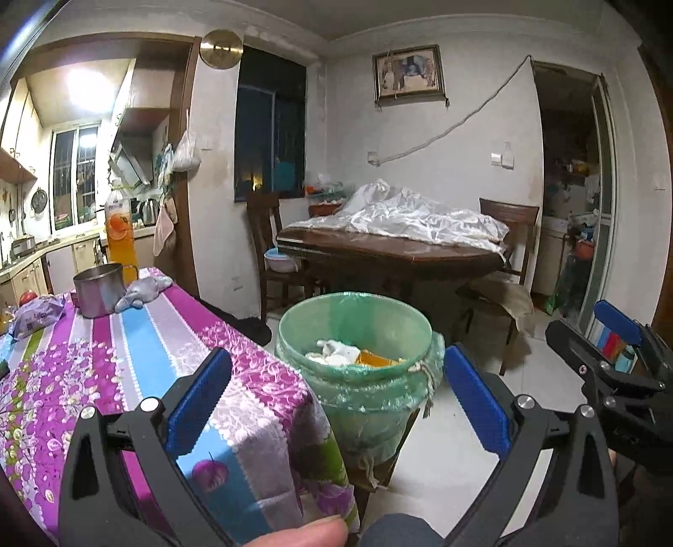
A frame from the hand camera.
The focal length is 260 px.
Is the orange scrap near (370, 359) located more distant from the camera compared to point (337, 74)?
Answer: Nope
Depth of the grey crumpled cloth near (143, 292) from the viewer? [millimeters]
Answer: Roughly 435 mm from the viewpoint.
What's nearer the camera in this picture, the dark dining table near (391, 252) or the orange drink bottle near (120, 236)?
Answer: The orange drink bottle, by the look of it.
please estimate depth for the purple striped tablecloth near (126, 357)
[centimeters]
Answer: 26.6 cm.
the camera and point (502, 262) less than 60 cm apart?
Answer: Nope
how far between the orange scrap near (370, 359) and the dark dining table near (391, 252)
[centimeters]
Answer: roughly 41.2 cm
